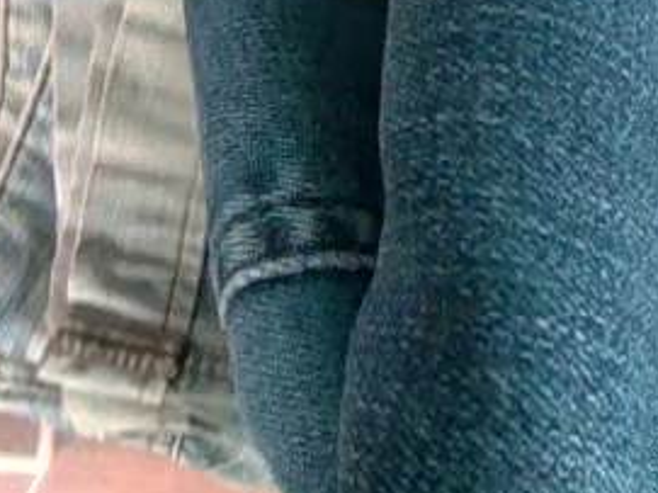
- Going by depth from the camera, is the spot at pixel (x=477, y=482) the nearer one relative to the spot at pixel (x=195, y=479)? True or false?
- true
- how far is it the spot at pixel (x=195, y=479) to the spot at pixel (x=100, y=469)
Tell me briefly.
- approx 3.2 cm
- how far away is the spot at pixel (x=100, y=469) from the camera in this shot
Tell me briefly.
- Roughly 29.2 cm from the viewpoint.
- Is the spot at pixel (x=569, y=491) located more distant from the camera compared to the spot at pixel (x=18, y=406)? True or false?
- false
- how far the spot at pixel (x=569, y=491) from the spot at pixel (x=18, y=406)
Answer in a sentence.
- They're about 25.2 cm apart.
